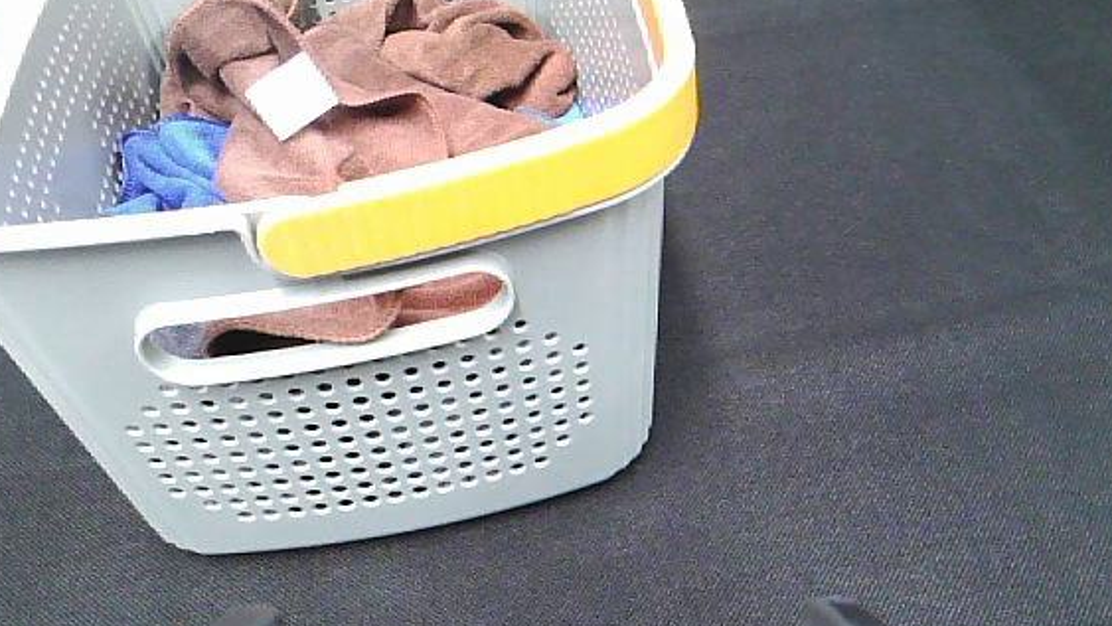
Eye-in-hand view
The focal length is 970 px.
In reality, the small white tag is three centimetres wide.
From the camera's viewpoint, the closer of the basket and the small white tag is the basket.
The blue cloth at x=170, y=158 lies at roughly forty-nine centimetres from the camera.
